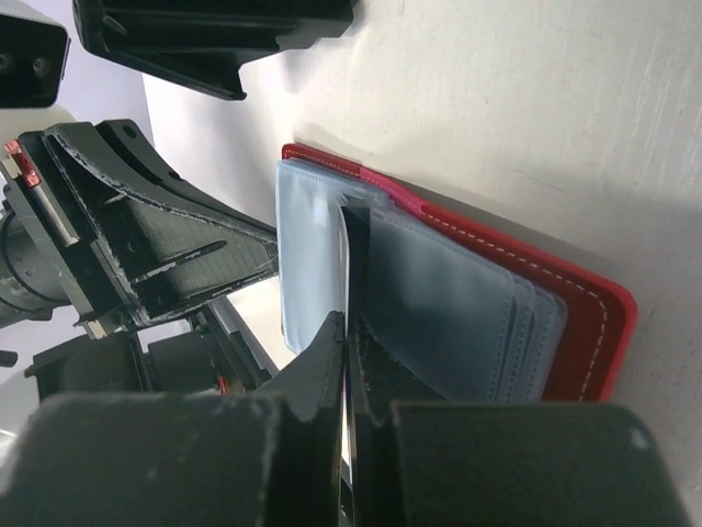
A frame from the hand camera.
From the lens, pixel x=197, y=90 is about 0.150 m away.
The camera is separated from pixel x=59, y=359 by 0.345 m.
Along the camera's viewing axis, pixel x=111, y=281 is 0.202 m out.
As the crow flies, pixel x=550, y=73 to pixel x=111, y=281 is 0.200 m.
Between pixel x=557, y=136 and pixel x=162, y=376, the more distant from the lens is pixel x=162, y=376.
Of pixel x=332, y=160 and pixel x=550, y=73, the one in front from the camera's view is pixel x=550, y=73.
